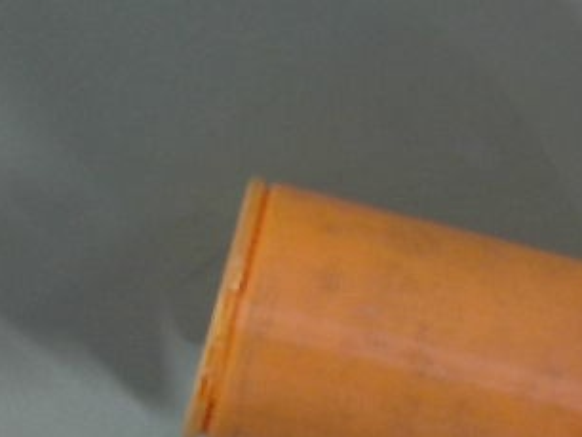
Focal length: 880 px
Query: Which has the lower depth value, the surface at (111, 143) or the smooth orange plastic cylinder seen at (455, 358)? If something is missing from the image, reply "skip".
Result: smooth orange plastic cylinder seen at (455, 358)
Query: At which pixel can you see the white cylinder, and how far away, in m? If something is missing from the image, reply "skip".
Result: skip
